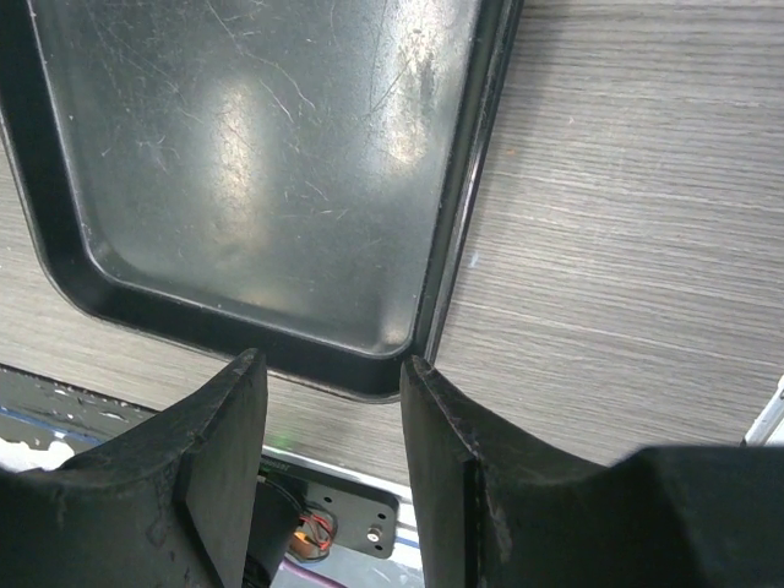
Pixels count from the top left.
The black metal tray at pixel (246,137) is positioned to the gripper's left.
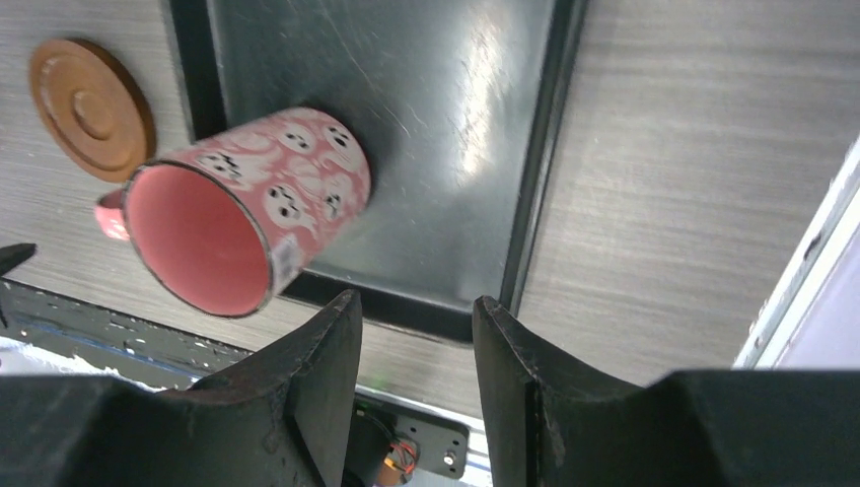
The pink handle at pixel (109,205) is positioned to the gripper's left.
